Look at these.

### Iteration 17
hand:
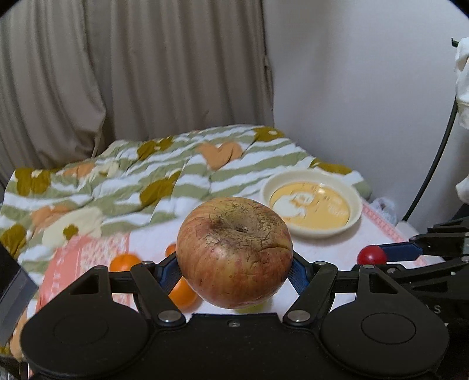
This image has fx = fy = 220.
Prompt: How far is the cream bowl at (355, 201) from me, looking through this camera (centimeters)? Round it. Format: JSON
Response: {"answer_cm": 38}

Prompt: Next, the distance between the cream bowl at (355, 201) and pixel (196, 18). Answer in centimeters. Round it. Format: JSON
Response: {"answer_cm": 136}


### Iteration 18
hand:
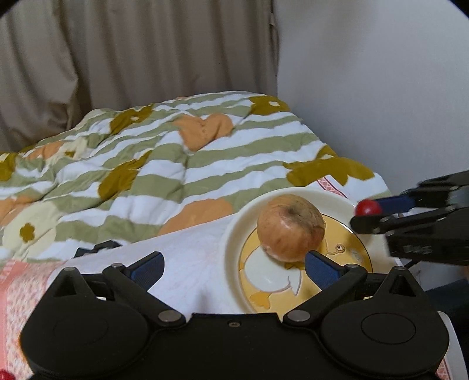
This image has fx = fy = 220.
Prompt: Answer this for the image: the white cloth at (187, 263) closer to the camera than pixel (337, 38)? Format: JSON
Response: {"answer": true}

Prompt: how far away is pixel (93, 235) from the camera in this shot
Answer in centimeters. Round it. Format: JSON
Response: {"answer_cm": 48}

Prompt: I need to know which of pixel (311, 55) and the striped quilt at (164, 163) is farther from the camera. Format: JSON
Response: {"answer": "pixel (311, 55)"}

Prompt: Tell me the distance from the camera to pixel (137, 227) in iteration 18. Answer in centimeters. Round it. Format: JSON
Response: {"answer_cm": 48}


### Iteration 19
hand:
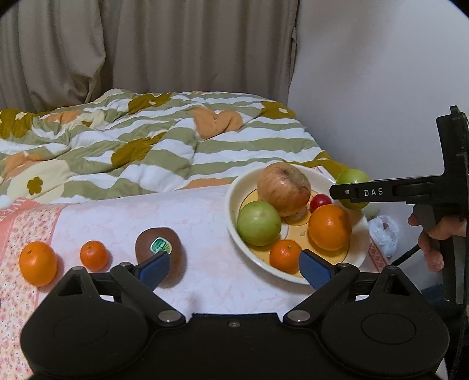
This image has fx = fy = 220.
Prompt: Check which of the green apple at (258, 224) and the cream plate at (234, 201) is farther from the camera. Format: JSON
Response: {"answer": "cream plate"}

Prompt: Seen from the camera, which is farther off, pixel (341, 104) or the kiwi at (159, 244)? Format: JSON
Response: {"answer": "pixel (341, 104)"}

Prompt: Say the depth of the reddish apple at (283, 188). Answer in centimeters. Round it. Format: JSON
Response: {"answer_cm": 25}

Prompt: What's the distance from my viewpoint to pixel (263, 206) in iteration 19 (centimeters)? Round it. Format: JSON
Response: {"answer_cm": 24}

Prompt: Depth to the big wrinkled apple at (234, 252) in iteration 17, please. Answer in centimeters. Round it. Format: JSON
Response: {"answer_cm": 10}


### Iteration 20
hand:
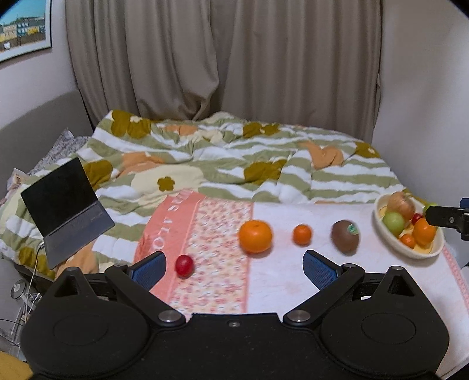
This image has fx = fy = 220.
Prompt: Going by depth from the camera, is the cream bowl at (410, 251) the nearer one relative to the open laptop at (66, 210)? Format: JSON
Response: {"answer": true}


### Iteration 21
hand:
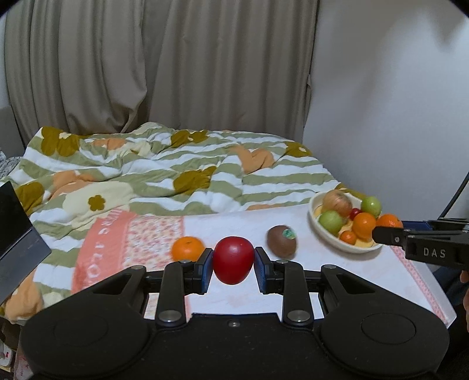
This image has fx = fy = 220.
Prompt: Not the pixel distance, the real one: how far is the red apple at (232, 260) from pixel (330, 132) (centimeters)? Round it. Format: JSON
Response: {"answer_cm": 131}


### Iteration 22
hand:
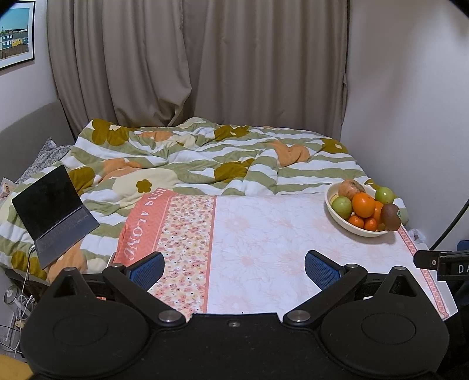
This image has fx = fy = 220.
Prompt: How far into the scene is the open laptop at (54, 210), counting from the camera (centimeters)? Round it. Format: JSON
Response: {"answer_cm": 69}

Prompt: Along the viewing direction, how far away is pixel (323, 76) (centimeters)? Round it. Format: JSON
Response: {"answer_cm": 129}

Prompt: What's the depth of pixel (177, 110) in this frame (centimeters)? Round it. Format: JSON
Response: {"answer_cm": 132}

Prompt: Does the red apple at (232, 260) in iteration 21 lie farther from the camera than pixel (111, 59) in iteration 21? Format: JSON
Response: {"answer": false}

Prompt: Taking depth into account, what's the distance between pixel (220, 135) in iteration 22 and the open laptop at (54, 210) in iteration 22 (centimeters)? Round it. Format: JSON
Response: {"answer_cm": 98}

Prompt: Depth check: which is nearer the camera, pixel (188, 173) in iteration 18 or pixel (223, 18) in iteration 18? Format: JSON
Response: {"answer": "pixel (188, 173) in iteration 18"}

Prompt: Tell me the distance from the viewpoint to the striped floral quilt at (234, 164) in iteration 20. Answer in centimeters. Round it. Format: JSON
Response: {"answer_cm": 91}

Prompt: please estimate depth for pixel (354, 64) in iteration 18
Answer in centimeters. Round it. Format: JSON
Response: {"answer_cm": 58}

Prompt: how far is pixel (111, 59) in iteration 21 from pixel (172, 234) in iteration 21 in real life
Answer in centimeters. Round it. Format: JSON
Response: {"answer_cm": 117}

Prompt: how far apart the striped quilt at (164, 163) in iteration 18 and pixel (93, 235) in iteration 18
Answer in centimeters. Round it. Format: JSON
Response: {"answer_cm": 28}

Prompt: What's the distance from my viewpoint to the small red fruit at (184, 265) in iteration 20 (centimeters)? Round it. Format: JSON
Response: {"answer_cm": 31}

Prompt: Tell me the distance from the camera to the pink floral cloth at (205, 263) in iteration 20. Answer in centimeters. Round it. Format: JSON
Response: {"answer_cm": 34}

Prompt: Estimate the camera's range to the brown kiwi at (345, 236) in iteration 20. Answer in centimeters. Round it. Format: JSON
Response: {"answer_cm": 34}

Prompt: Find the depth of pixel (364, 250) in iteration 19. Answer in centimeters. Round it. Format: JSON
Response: {"answer_cm": 24}

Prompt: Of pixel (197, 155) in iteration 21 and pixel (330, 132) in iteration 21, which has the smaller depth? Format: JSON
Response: {"answer": "pixel (197, 155) in iteration 21"}

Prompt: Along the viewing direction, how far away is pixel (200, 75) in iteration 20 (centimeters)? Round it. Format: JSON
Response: {"answer_cm": 114}

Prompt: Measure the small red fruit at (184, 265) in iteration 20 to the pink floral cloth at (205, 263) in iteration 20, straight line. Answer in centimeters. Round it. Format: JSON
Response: {"answer_cm": 4}

